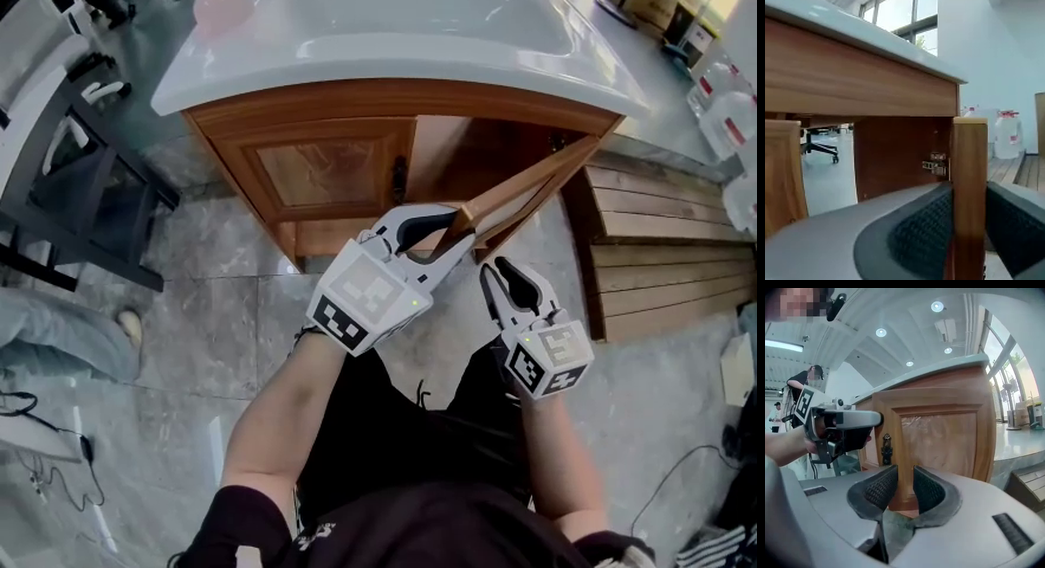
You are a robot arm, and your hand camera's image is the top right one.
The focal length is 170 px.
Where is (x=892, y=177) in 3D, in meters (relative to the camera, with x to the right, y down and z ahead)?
(-0.036, 0.104, 0.507)

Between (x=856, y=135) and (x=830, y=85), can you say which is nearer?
(x=830, y=85)

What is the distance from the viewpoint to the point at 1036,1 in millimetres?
1615

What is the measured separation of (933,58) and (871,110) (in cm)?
12.5

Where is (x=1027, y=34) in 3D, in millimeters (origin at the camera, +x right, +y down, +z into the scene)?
(1800, -1592, 1855)

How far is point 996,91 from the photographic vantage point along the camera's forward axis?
2357mm

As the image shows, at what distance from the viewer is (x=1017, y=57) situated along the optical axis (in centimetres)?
204.1

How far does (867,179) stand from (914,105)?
40.7 cm

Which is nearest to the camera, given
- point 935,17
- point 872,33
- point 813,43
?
point 813,43

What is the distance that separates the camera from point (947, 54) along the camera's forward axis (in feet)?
9.470

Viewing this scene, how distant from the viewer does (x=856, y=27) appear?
14.9cm

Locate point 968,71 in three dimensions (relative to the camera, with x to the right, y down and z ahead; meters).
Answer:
(1.044, -1.154, 2.633)

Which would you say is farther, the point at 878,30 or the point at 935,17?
the point at 935,17

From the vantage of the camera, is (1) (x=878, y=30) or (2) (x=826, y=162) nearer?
(1) (x=878, y=30)

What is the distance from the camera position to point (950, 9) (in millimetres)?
2724

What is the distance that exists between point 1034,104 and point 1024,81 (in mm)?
385

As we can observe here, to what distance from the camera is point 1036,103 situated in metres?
1.953

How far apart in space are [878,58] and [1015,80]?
2.660m

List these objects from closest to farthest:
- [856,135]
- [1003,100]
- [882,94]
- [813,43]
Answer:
[813,43]
[882,94]
[856,135]
[1003,100]

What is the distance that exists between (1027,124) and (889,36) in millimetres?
2617

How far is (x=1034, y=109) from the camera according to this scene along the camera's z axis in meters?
1.997

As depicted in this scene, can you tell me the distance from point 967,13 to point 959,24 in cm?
27.5

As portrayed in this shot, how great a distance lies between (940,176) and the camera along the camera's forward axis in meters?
0.385
